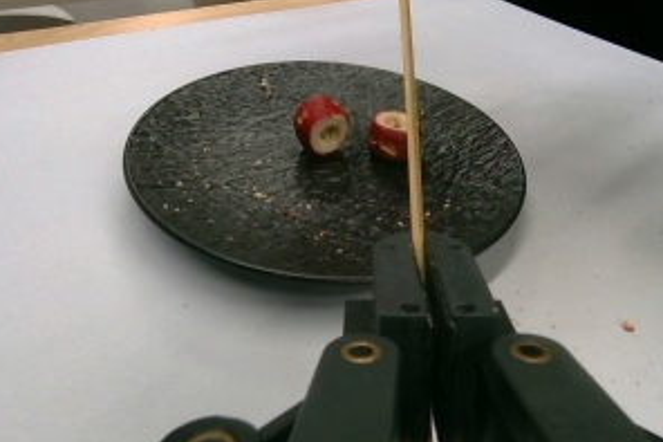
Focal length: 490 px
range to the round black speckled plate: 0.232 m
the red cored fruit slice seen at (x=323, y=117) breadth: 0.030 m
